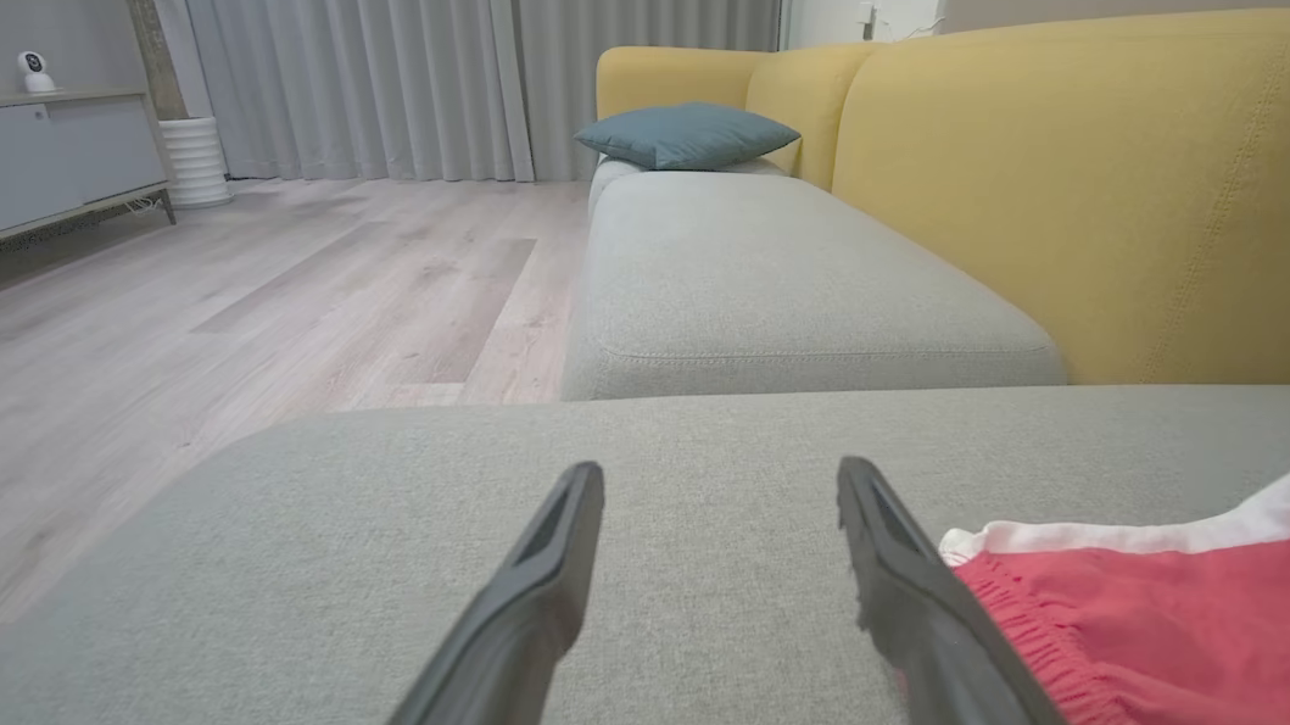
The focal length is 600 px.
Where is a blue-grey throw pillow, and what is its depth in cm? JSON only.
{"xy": [685, 133], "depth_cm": 156.6}
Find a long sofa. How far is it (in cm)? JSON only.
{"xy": [1154, 182], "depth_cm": 59.3}
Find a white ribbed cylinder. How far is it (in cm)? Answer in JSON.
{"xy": [194, 159], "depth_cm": 248.7}
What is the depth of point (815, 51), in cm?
179.6
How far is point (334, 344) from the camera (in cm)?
137.8
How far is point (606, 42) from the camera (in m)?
3.183
